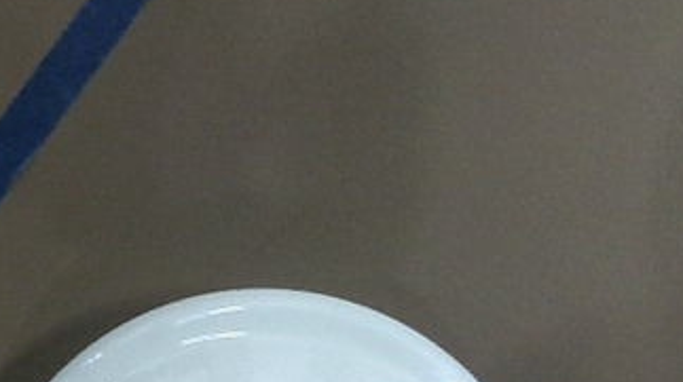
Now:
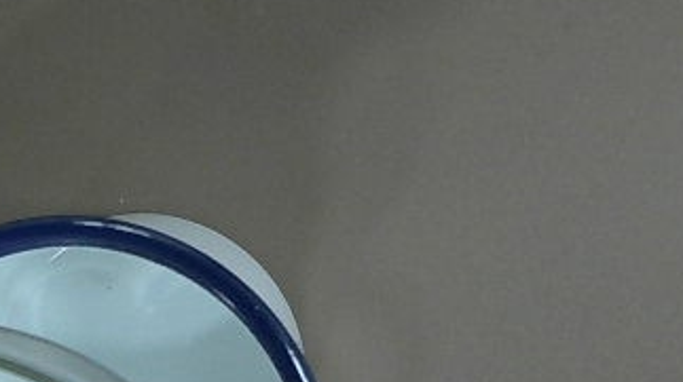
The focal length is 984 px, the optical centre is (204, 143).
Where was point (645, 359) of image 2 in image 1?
out of view
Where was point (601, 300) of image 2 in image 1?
out of view
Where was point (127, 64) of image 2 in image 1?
out of view
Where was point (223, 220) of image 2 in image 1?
out of view
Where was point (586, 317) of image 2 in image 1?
out of view
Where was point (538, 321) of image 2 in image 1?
out of view
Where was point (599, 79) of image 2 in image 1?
out of view
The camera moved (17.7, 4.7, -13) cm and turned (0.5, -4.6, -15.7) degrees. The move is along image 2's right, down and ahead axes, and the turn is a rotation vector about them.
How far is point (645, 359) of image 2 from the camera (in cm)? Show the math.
In image 1: out of view, so can't triangulate
Depth by eye ≈ 29.0 cm
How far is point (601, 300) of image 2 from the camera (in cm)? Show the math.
In image 1: out of view, so can't triangulate
Depth by eye ≈ 29.1 cm
